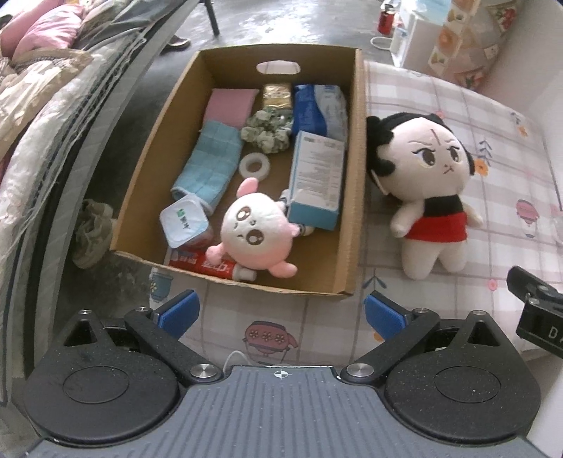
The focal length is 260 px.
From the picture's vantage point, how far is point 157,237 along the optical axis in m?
0.349

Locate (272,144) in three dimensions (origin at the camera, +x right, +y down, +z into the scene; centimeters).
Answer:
(-1.5, -12.9, 37.4)

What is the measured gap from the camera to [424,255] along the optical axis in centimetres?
29.0

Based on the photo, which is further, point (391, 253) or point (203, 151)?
point (203, 151)

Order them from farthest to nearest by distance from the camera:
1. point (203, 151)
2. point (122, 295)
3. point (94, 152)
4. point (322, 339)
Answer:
point (122, 295)
point (94, 152)
point (203, 151)
point (322, 339)

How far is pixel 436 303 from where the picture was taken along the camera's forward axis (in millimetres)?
305

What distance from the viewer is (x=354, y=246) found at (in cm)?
23.8

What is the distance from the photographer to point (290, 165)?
0.387 metres

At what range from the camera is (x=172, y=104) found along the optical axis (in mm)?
332

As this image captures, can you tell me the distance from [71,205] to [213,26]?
1183mm

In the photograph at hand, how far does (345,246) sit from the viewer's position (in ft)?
0.839

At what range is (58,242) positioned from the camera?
51.7cm

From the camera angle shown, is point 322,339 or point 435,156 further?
point 322,339

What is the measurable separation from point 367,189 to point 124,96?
2.661 ft

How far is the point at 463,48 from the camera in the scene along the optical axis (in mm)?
475

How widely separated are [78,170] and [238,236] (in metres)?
0.603

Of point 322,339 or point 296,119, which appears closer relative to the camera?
point 322,339

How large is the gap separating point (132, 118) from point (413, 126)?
3.861ft

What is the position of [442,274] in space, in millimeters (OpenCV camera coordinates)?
(221, 58, 314)

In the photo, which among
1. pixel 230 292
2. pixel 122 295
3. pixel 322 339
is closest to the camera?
pixel 322 339

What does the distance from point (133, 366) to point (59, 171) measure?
2.035 feet

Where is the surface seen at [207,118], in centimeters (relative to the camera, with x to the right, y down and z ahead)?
(-12.8, -19.3, 40.5)

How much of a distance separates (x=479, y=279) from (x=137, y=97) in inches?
56.51
